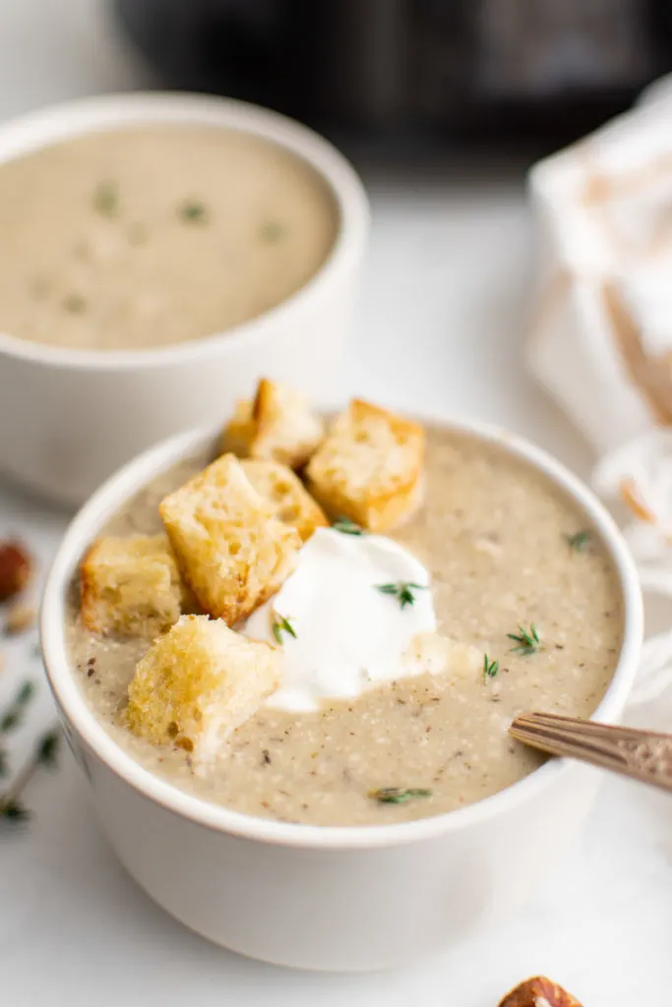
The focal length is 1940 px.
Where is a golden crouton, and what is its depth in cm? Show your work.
Pixel: (227, 541)
Edges: (202, 472), (254, 607)
Span in the image = sqrt((254 - 202)**2 + (607 - 472)**2) = 145 px
Physical span ~ 3.0 cm
Depth = focal length * physical span / span in the image = 1940 * 3.0 / 145 = 40.1 cm
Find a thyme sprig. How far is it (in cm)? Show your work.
Pixel: (397, 795)
Edges: (369, 796), (431, 793)
Span in the image = sqrt((431 - 369)**2 + (796 - 793)**2) = 62 px
Physical span ~ 1.2 cm
Depth = focal length * physical span / span in the image = 1940 * 1.2 / 62 = 37.5 cm
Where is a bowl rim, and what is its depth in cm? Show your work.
Pixel: (278, 829)
Edges: (48, 668), (641, 643)
Span in the image = sqrt((641 - 48)**2 + (668 - 643)**2) = 594 px
Physical span ~ 11.9 cm
Depth = focal length * physical span / span in the image = 1940 * 11.9 / 594 = 38.9 cm
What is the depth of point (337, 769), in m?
0.38
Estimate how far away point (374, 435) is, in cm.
43.3
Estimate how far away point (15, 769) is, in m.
0.46
